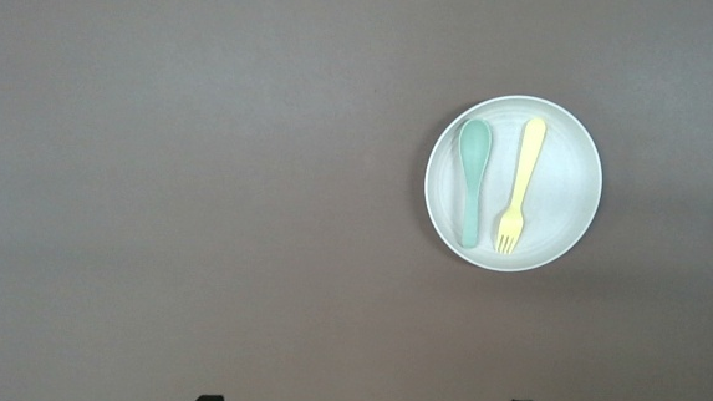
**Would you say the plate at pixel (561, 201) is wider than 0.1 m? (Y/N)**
Y.

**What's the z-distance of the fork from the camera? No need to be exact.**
About 0.57 m.

